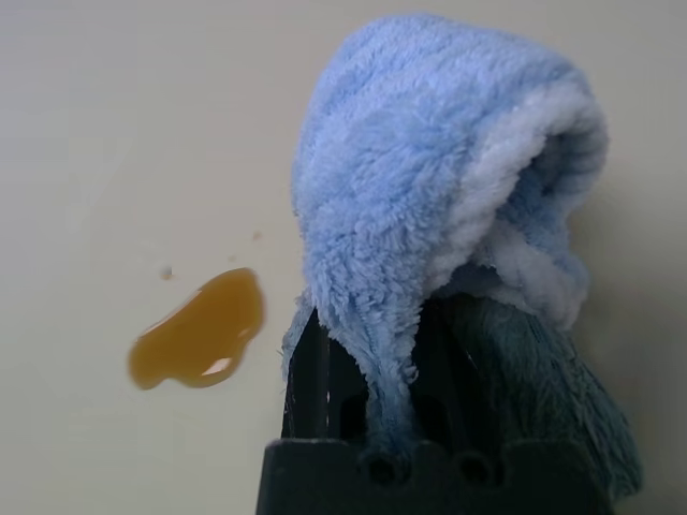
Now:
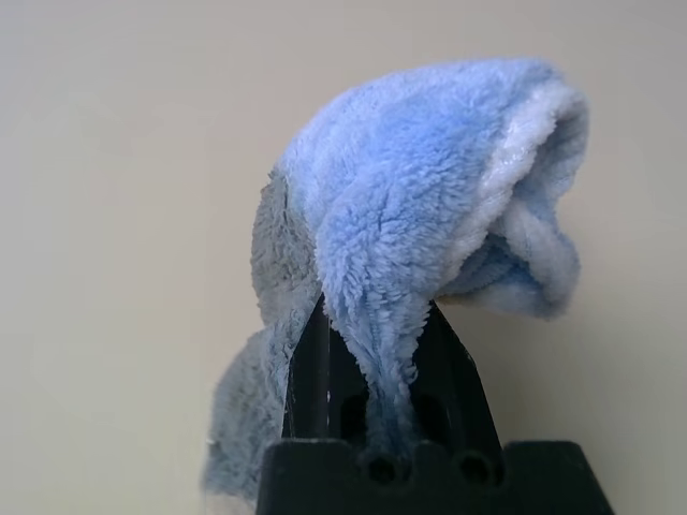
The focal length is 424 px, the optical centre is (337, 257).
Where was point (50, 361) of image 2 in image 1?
[166, 160]
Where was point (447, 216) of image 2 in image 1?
moved
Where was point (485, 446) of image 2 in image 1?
on the gripper
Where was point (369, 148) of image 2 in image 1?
moved
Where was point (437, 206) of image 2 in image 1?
moved
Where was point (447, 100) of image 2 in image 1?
moved
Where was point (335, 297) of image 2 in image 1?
moved
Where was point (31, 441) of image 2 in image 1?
[154, 236]
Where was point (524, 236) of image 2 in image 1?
moved
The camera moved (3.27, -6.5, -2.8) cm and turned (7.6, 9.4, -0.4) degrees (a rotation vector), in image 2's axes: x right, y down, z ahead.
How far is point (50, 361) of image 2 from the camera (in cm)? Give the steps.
Same point in image 1: (166, 160)
Lens distortion: small
Without the rotation = (166, 160) rotated by (-7.6, -9.4, 0.4) degrees = (84, 211)
Parallax in y = 211 − 361 = -150 px
Pixels from centre = 211 − 257 = -46 px
Depth = (focal length × move down − pixels from centre × move ahead) / parallax = (424 × (-6.5) − (-46) × (-2.8)) / (-150) = (-2756 − 128.8) / (-150) = -2884.8 / (-150) = 19.2 cm
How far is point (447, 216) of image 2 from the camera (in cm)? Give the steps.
Same point in image 1: it moved, so can't triangulate
Depth by eye ≈ 8.0 cm
